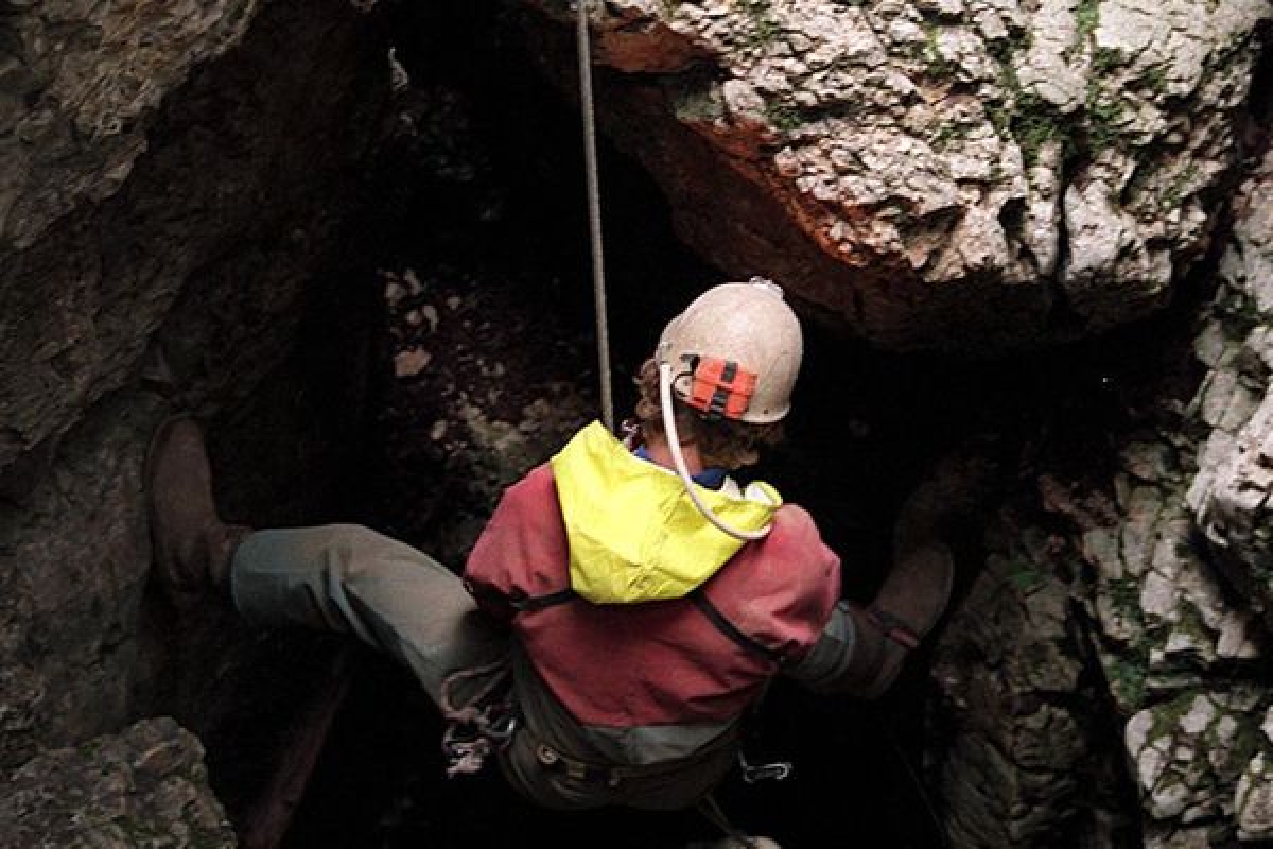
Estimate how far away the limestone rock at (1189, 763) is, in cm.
310.2
